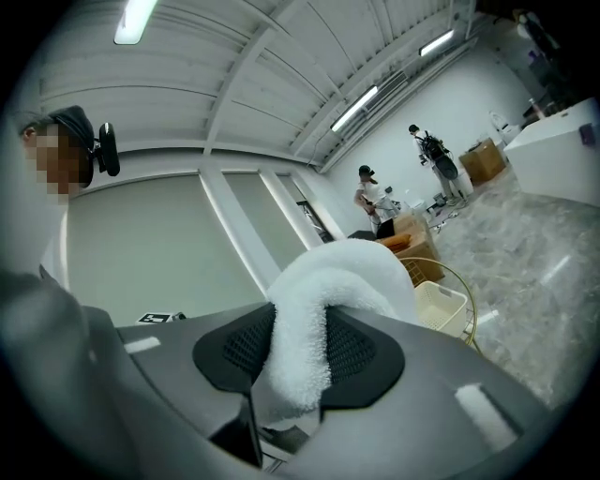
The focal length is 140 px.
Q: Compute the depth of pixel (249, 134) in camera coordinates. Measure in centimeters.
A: 180.3 centimeters
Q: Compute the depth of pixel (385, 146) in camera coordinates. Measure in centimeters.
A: 279.4 centimeters
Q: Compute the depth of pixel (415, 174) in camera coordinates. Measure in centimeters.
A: 262.1 centimeters
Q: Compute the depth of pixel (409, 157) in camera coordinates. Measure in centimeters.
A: 257.6 centimeters
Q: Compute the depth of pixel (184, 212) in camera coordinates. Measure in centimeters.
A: 116.7 centimeters
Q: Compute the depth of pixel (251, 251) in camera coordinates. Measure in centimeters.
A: 130.3 centimeters
